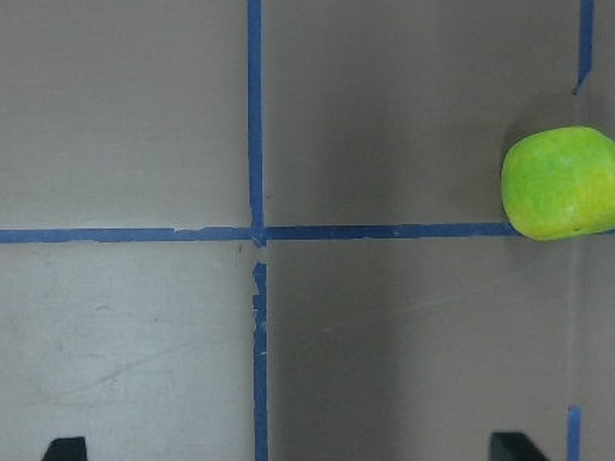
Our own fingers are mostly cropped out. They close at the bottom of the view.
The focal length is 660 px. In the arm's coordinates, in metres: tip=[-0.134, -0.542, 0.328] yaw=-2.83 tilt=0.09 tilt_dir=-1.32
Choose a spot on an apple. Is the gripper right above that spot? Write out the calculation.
Apple: at (567, 178)
Going straight down, the gripper lands at: (251, 276)
Gap right in the picture ~ 0.204 m
Gap up in the picture ~ 0.068 m
Picture right, in the arm's axes = (cos(yaw), sin(yaw)) = (cos(-2.83), sin(-2.83)) = (-0.952, -0.307)
Picture up, in the arm's axes = (-sin(yaw), cos(yaw)) = (0.307, -0.952)
Move = gap right * picture right + gap up * picture up = 0.204 * (-0.952, -0.307) + 0.068 * (0.307, -0.952) = (-0.173, -0.127) m
Target = tip + move = (-0.134, -0.542) + (-0.173, -0.127) = (-0.307, -0.669) m
Length of the move = sqrt((-0.173)**2 + (-0.127)**2) = 0.215 m
Lined up (within 0.02 m)? 0.215 >= 0.02, so no
